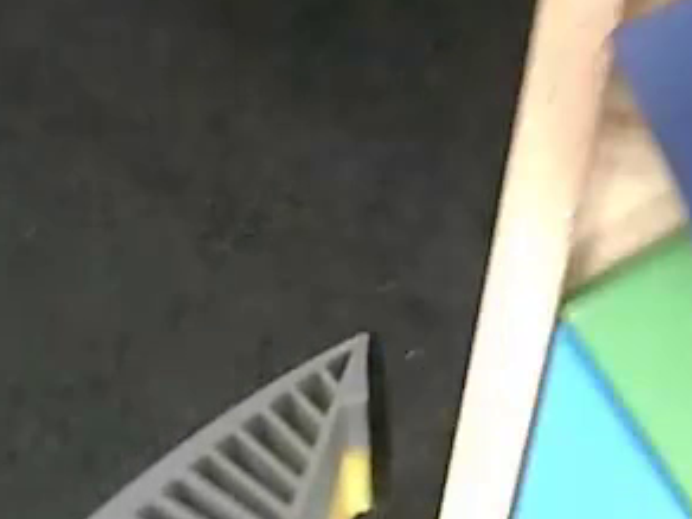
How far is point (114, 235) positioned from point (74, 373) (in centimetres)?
2.6

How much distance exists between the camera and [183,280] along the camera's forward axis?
0.17 m

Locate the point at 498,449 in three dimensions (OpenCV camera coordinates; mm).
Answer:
(21, 27, 151)

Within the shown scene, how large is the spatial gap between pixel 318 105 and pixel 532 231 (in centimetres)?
3.5

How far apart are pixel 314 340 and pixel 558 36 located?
0.06m

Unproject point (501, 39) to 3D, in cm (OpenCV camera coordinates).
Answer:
(2.0, -2.9, 13.8)

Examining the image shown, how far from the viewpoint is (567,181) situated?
5.41 inches

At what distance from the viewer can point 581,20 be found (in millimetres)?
130

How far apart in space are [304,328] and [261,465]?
5.6 cm

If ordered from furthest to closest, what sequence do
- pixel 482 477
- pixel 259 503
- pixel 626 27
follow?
pixel 482 477
pixel 626 27
pixel 259 503

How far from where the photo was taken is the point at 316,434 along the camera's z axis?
11.5cm

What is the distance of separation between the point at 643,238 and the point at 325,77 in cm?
4.8

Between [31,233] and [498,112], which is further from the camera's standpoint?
[31,233]

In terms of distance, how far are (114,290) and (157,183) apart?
0.02m

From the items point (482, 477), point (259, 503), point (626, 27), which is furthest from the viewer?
point (482, 477)

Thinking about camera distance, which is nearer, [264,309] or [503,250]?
[503,250]

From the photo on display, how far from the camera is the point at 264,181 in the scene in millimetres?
156

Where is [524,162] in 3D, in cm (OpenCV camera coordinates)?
(2.3, -1.3, 13.8)

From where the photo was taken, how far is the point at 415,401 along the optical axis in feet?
0.53

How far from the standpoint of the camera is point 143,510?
100mm

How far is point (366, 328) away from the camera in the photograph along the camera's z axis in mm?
159

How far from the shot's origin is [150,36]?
15.4 centimetres
